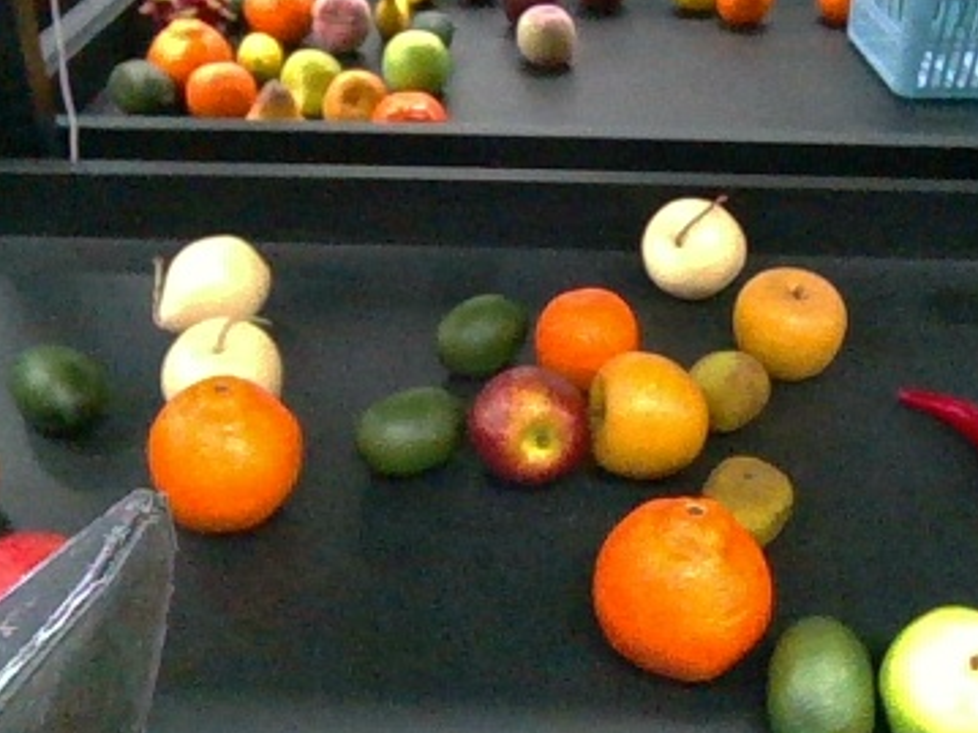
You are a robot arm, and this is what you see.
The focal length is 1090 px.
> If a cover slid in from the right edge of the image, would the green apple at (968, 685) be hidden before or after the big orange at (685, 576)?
before
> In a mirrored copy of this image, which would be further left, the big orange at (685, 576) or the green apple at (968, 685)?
the green apple
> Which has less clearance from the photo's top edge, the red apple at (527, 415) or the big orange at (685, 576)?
the red apple
